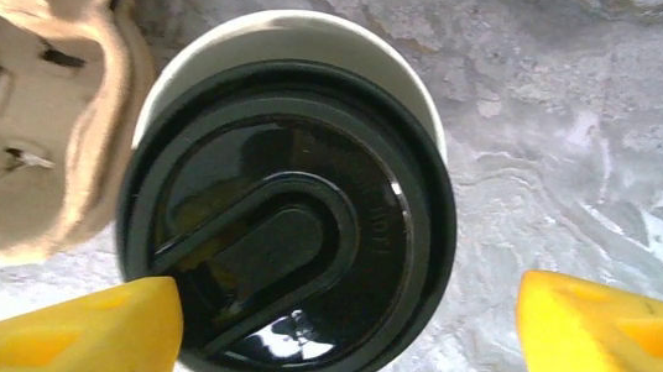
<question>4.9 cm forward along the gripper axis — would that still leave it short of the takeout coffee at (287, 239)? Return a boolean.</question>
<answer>False</answer>
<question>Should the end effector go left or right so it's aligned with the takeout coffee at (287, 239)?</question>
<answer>Left.</answer>
